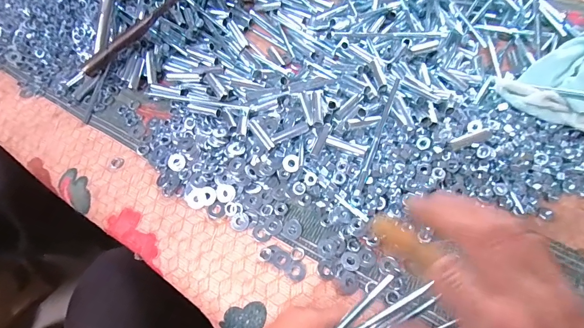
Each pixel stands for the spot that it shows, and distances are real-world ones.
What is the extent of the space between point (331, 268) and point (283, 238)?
0.181 ft

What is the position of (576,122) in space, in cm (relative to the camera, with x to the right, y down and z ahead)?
(30.4, -4.5, 35.2)

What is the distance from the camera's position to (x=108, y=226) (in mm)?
352

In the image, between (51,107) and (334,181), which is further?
(51,107)

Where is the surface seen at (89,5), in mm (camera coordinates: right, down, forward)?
(-297, -233, 479)

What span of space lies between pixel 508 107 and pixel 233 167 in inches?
12.42

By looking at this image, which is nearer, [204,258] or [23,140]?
[204,258]

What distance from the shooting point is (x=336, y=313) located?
0.242 meters

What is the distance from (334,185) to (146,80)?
0.939 feet

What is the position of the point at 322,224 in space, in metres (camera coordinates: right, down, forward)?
(0.031, 0.062, 0.336)

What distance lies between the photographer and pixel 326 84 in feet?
1.347

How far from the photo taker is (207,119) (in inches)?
15.53

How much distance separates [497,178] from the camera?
0.344 meters

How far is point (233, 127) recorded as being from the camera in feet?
1.235

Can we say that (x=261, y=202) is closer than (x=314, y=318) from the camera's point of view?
No

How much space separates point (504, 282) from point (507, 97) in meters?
0.272

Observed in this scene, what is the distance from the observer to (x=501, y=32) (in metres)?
0.460

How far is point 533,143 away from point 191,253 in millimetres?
377

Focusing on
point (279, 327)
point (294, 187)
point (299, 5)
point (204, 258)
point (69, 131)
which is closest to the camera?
point (279, 327)

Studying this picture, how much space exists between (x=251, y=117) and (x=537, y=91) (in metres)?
0.316

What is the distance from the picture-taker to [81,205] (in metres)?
0.364

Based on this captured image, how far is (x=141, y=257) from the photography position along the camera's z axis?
33.6 centimetres

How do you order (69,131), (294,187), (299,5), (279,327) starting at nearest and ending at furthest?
(279,327), (294,187), (69,131), (299,5)
